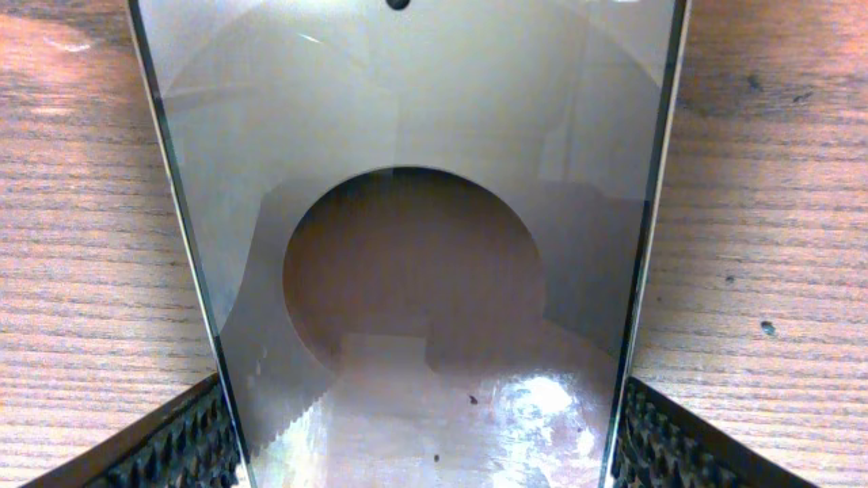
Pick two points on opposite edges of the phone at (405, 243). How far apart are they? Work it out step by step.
Actual size ~ 7.7 cm
Edges: (186, 243), (650, 243)
Size in pixels = 650 - 186 = 464 px
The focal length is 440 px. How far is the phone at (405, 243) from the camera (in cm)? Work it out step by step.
Distance from the camera = focal length * actual size / size in pixels = 440 * 7.7 / 464 = 7.3 cm
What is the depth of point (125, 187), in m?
0.08
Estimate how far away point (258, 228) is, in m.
0.07
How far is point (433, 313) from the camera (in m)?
0.08
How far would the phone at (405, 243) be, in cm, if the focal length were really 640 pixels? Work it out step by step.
Distance from the camera = focal length * actual size / size in pixels = 640 * 7.7 / 464 = 10.6 cm
